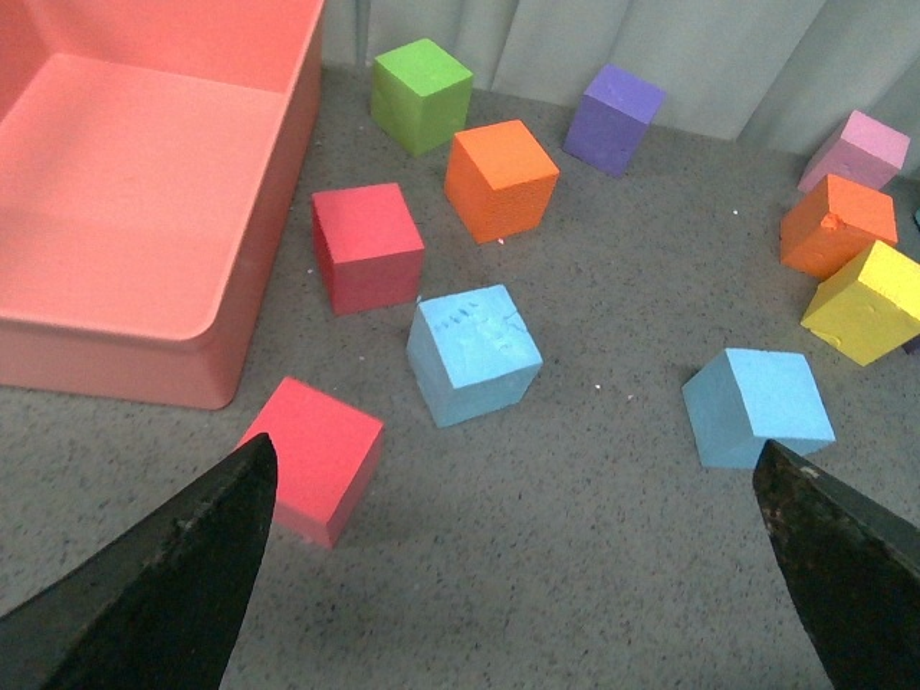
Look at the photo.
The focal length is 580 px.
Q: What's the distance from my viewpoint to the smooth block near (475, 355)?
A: 33.3 cm
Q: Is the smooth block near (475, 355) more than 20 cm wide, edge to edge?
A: Nope
